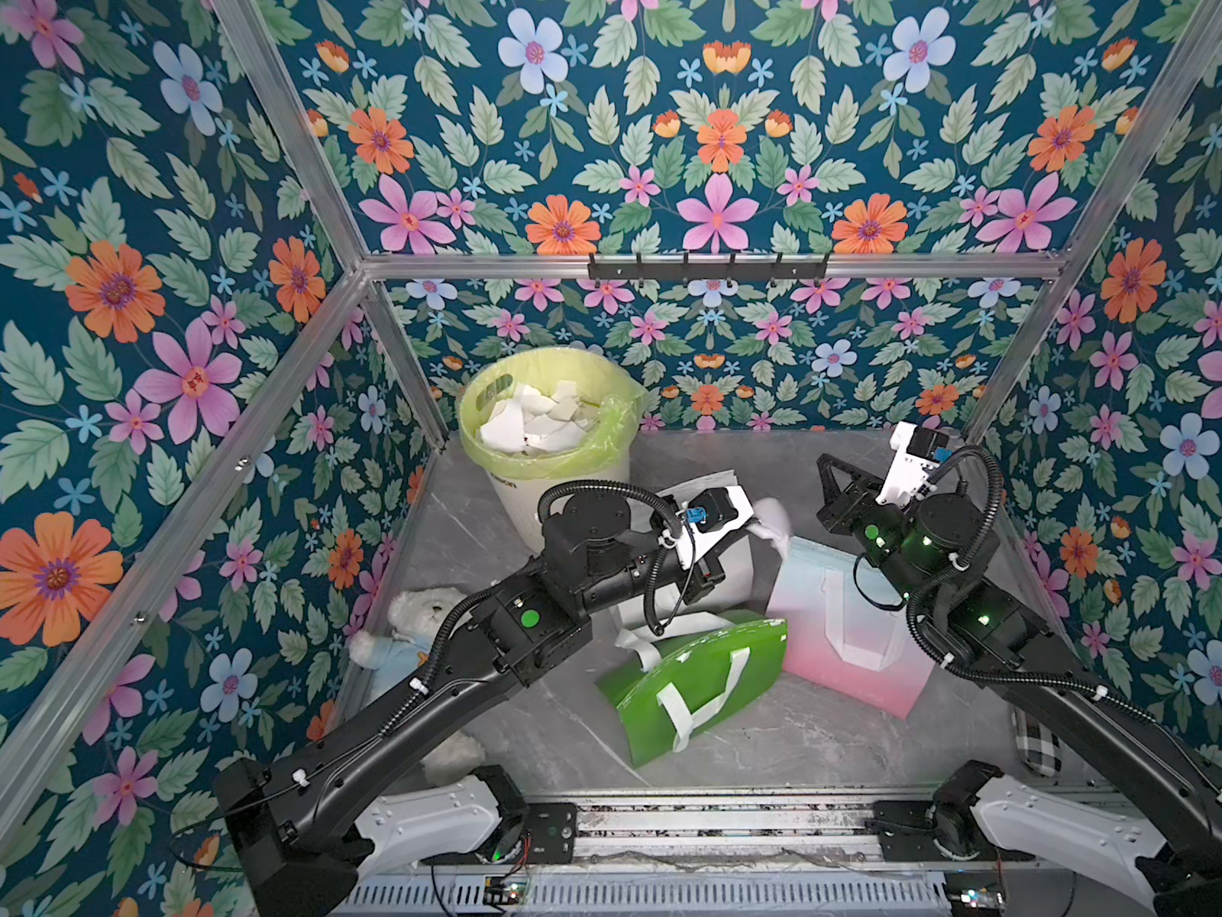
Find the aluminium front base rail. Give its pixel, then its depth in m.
(639, 839), 0.764 m
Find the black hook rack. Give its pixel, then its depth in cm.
(680, 272), 93.8 cm
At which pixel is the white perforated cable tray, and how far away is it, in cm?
(863, 894), 71.3 cm
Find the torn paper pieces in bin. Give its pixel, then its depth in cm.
(558, 421), 90.7 cm
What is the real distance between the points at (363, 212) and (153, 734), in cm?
76.6
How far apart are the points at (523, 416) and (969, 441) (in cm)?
96.6
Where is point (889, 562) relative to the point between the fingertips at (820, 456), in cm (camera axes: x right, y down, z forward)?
4.2, 11.3, -10.9
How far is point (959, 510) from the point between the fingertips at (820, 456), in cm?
20.1
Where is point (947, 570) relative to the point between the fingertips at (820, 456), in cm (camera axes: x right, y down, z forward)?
6.1, 10.9, -19.3
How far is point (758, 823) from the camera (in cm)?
76.2
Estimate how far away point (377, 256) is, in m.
0.949
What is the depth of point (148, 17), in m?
0.598
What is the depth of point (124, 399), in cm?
57.4
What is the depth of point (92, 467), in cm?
54.5
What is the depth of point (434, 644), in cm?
44.9
